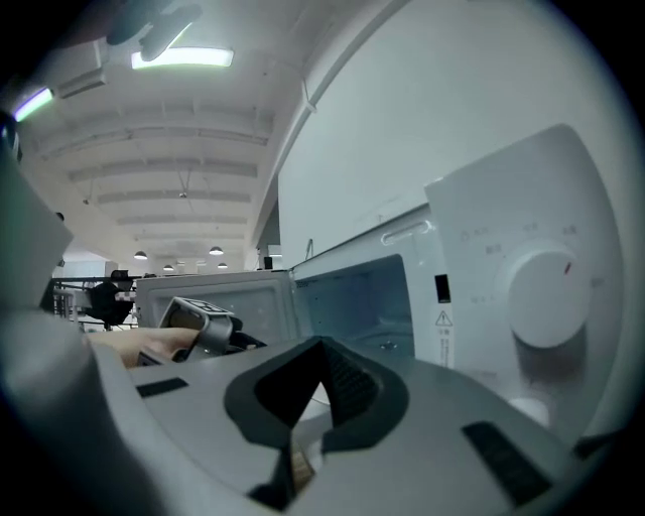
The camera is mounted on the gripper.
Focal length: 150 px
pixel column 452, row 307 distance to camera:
8.2 cm
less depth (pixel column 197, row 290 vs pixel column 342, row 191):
pixel column 197, row 290
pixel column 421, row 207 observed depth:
10.4 cm
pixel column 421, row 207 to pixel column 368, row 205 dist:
52.4 cm
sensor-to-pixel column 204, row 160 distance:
267.9 cm
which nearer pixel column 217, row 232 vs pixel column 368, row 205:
pixel column 368, row 205
